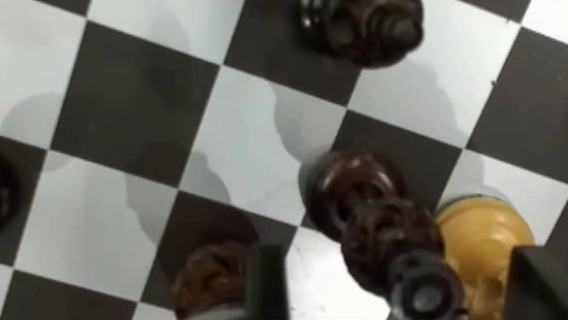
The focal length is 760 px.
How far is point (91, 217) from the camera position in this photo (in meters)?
0.226

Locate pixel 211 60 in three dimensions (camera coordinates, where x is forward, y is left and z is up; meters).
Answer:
(0.218, 0.021, 0.028)

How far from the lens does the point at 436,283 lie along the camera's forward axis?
0.160 metres

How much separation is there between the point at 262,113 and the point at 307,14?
3.3cm

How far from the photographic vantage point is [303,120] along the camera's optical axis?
22.6cm

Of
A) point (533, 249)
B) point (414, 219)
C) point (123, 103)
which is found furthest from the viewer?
point (123, 103)

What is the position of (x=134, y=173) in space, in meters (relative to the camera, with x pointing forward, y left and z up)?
(0.224, 0.044, -0.004)

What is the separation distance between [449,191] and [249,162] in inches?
2.51

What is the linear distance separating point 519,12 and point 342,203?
7.6 cm

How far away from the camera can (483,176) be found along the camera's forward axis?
238 millimetres

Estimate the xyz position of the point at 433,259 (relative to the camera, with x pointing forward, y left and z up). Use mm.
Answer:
(164, -32, -22)

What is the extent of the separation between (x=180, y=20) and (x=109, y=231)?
0.220 ft

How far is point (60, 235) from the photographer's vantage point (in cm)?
22.7

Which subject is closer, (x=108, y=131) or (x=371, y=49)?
(x=371, y=49)

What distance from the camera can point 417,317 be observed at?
0.526 feet

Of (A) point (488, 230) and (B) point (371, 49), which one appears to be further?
(A) point (488, 230)

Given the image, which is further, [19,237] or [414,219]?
[19,237]

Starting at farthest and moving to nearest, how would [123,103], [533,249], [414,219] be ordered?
[123,103]
[414,219]
[533,249]

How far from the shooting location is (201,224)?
0.231 metres

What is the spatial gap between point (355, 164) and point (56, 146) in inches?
3.44

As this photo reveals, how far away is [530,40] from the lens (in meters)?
0.227

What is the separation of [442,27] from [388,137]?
35 mm

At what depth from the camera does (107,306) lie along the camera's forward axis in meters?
0.235
